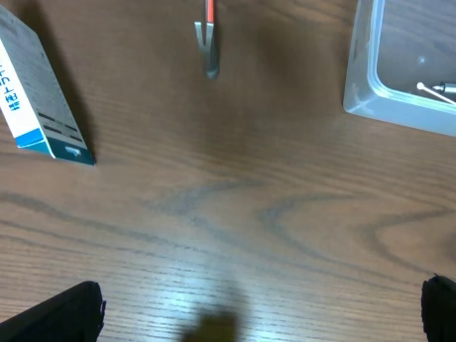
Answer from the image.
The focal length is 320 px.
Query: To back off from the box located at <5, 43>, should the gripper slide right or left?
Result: right
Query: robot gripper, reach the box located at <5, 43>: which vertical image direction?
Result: up
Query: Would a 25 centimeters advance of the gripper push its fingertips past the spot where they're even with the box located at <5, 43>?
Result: Yes
